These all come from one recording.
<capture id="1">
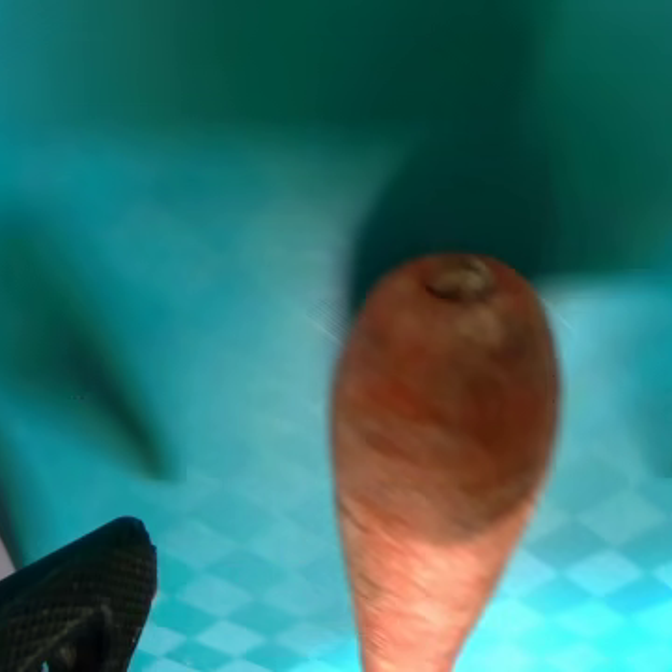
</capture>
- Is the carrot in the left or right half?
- right
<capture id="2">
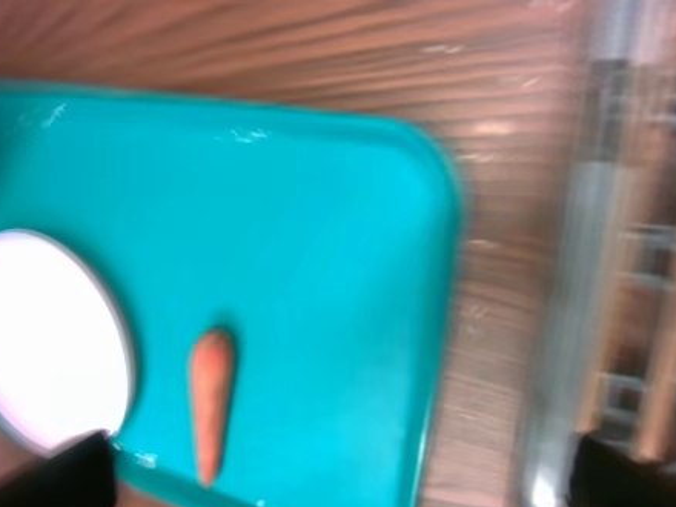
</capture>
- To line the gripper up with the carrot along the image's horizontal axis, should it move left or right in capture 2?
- left
